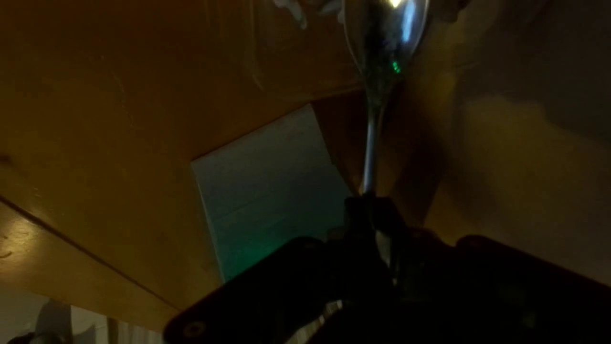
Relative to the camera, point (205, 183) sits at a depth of 26.9cm.
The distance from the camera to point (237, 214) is 24.9cm.
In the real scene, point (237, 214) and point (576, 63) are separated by 20.9cm, point to point.
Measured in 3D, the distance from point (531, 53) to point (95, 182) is 29.3cm.
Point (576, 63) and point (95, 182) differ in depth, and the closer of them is point (576, 63).
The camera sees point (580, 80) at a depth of 16.0cm.
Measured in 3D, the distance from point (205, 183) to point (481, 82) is 20.1cm.
